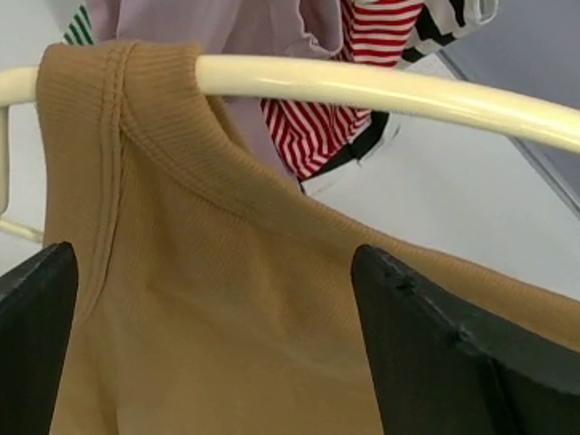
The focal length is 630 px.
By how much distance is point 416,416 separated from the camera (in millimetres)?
113

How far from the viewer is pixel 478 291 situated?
162 mm

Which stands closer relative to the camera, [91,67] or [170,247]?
[91,67]

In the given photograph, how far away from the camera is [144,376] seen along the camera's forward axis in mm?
233

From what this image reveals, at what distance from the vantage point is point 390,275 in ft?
0.43

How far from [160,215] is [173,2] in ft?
1.01

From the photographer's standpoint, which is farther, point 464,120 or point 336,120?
point 336,120

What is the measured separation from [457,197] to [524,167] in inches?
4.10

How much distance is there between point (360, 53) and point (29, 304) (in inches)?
15.92

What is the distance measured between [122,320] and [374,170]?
47.1cm

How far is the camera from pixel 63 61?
147 millimetres

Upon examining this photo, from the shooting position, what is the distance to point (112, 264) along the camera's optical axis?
0.18 metres

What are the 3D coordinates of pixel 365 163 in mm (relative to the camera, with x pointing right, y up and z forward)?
(75, 55, 645)

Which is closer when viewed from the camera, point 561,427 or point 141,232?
point 561,427

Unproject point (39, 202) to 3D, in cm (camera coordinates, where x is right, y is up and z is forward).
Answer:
(-21.7, 1.3, 52.0)

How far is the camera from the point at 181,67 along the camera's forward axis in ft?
0.47

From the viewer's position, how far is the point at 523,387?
0.08 metres

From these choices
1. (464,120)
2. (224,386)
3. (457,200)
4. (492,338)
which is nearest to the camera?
(492,338)

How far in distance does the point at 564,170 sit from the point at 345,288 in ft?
2.18

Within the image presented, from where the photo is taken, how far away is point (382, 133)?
0.65 meters

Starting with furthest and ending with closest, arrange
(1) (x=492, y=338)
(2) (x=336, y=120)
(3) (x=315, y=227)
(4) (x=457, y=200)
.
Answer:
1. (4) (x=457, y=200)
2. (2) (x=336, y=120)
3. (3) (x=315, y=227)
4. (1) (x=492, y=338)

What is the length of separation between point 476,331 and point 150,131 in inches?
3.47

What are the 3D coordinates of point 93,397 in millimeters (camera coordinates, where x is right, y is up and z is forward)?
(-83, -76, 258)
